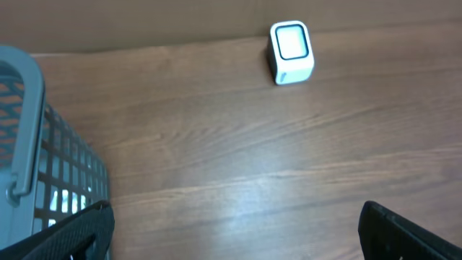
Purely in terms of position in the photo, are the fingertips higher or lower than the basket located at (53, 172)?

lower

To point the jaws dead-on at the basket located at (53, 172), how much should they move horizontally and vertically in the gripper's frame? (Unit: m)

left 0.202 m, then down 0.086 m

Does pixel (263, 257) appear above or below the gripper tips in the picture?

below

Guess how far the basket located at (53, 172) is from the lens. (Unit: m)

0.263 m

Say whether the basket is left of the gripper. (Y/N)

Y

